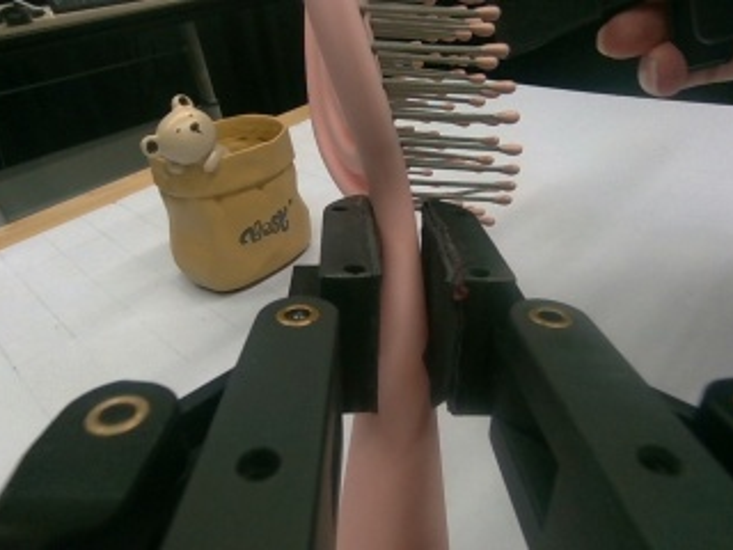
Where in the image do you see the tan pot, and how far from the camera (in cm)?
=> (232, 216), 26 centimetres
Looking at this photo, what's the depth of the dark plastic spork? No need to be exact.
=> Not in view.
